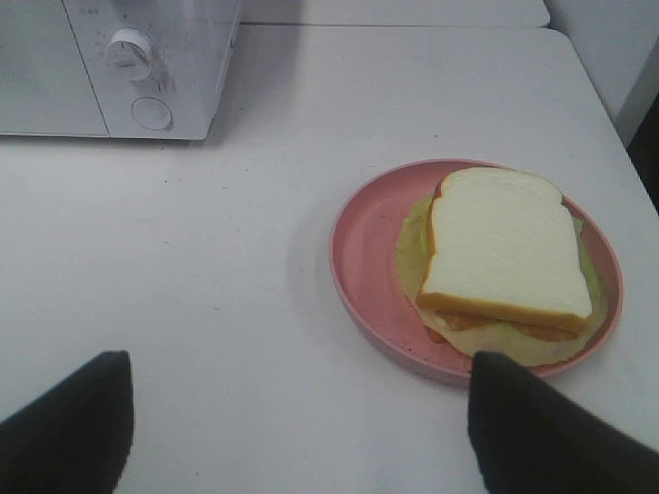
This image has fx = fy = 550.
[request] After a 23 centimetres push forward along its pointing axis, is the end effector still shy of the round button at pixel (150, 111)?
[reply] yes
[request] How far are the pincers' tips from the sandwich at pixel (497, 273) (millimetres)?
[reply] ~295 millimetres
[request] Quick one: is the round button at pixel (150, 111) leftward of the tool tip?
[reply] yes
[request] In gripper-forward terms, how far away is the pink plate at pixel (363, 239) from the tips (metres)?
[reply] ~0.326 metres
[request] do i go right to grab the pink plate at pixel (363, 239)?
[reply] yes
